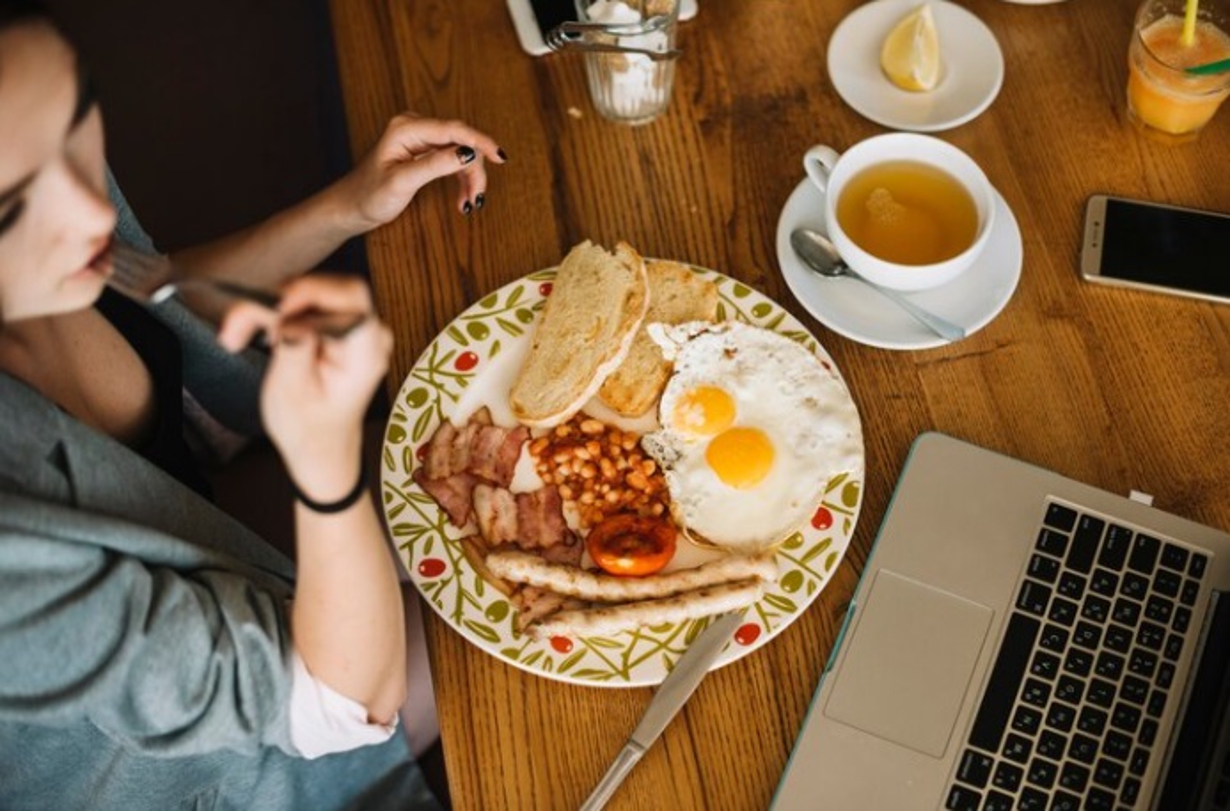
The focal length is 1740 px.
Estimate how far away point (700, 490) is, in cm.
104.1
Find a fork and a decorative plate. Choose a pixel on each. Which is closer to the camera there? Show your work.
Fork: pixel (165, 286), depth ≈ 91.0 cm
Decorative plate: pixel (483, 606), depth ≈ 101.4 cm
Compare the depths: 91.0 < 101.4
Closer to the camera: fork
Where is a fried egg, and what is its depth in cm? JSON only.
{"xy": [748, 432], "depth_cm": 105.3}
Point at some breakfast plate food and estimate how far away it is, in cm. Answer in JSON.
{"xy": [620, 474], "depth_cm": 105.2}
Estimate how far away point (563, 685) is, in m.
1.00
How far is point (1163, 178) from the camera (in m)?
1.14
